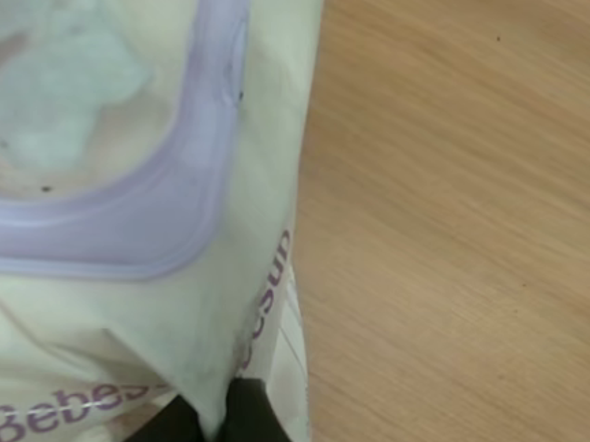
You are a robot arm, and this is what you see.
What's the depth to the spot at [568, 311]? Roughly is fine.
0.20m
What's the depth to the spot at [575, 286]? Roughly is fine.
0.21m
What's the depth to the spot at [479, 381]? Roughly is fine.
0.17m
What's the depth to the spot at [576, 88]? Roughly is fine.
0.28m
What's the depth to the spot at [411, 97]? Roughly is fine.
0.24m
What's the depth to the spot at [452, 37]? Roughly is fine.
0.27m
